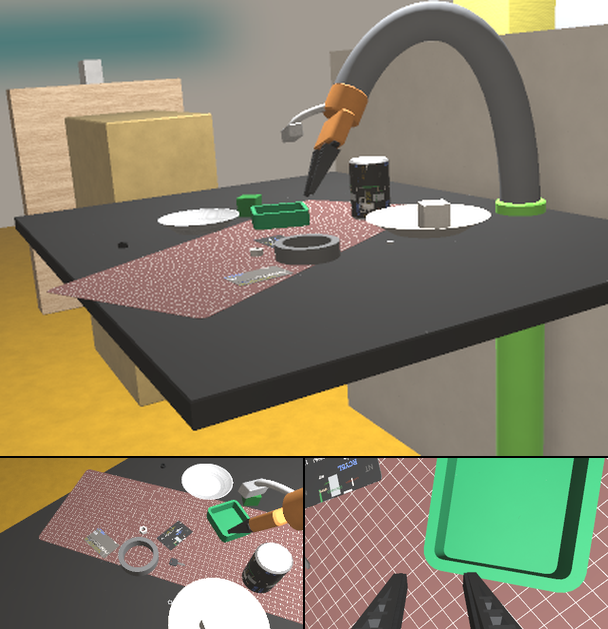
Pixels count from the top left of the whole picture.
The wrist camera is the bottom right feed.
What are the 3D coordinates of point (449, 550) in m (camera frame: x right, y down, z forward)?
(-0.006, 0.005, 0.152)

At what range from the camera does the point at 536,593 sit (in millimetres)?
144

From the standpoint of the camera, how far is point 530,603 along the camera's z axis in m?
0.144

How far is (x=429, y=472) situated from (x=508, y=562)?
9.2 centimetres

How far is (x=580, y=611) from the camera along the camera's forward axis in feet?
0.456

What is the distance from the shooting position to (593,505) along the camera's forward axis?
0.113 meters

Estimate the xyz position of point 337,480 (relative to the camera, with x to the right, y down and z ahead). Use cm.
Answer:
(-10.7, -5.7, 17.4)

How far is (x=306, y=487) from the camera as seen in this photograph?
18.0cm

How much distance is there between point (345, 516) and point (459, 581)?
0.114 metres

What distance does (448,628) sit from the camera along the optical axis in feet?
0.504

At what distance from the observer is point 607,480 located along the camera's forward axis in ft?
0.455

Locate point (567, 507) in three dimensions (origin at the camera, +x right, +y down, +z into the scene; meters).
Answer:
(0.071, -0.023, 0.138)

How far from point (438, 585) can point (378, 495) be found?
0.091 meters

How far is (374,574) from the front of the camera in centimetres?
16.6

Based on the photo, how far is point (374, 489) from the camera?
16.8 centimetres
